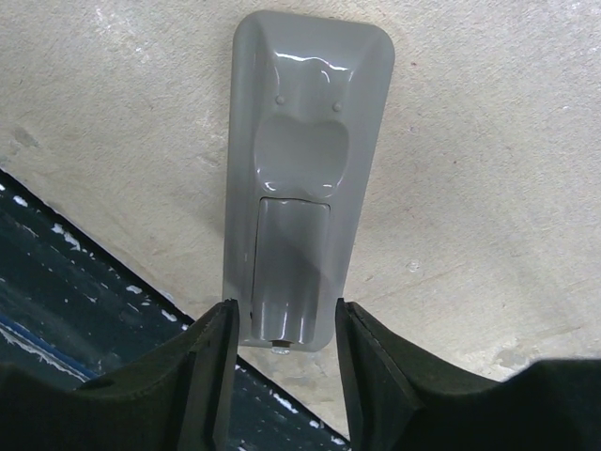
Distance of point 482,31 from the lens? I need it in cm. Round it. 13cm
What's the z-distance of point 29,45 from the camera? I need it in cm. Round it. 13cm
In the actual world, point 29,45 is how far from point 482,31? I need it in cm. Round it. 15cm
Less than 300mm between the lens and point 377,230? Yep
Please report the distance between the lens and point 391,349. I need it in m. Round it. 0.09m
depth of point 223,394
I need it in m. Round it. 0.12m
